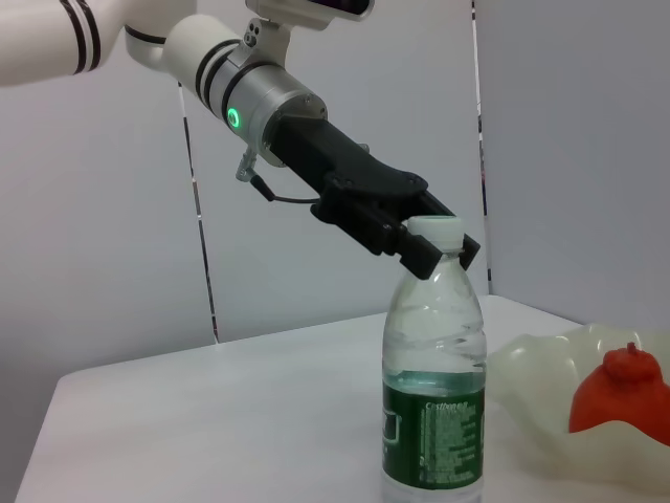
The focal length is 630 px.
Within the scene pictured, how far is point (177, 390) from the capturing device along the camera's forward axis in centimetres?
66.7

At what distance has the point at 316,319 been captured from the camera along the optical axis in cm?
88.8

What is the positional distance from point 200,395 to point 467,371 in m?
0.364

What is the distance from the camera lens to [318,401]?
1.968 feet

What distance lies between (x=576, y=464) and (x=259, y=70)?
1.109ft

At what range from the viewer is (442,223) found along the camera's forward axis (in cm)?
37.6

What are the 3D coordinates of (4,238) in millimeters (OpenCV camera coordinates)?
(-405, -18, 769)

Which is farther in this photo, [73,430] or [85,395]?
[85,395]

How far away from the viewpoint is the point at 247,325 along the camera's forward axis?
86.5 cm

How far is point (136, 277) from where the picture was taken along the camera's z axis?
32.21 inches

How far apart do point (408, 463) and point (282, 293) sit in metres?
0.521

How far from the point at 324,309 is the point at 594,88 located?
44.1 cm

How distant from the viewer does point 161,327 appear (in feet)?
2.738

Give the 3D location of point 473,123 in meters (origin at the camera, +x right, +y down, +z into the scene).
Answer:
(0.185, -0.183, 0.896)

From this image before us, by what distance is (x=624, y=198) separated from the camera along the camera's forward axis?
66.3 centimetres

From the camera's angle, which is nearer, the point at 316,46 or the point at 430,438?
the point at 430,438

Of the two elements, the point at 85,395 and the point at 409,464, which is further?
the point at 85,395

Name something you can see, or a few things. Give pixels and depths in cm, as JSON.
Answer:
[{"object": "bottle", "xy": [434, 398], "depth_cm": 36.0}]
